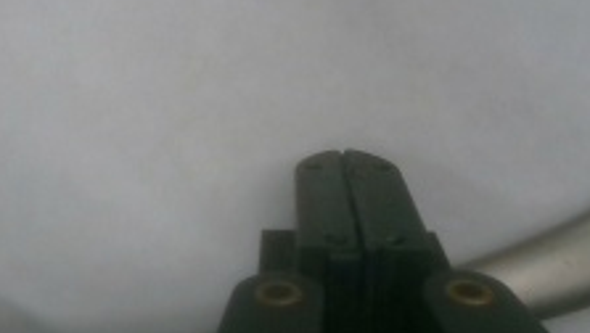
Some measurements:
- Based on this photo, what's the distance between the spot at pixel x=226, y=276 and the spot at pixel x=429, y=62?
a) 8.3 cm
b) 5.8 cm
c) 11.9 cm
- b)
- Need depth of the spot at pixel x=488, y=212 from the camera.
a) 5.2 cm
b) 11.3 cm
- b)
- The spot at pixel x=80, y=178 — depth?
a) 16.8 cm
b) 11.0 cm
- b)
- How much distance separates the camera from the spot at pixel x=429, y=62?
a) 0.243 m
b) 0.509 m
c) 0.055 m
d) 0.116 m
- d)
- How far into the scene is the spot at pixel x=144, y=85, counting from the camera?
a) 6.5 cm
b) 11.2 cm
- b)
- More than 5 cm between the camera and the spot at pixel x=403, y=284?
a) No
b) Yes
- b)
